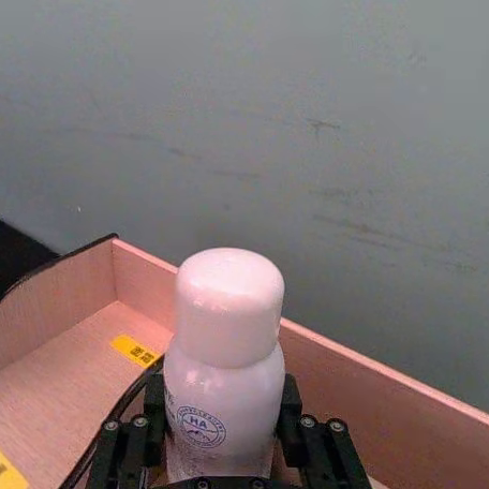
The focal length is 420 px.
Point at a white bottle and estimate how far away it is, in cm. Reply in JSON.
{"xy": [223, 367], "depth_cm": 12.5}
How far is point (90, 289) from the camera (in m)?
0.305
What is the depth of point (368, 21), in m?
0.221
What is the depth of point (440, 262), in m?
0.249
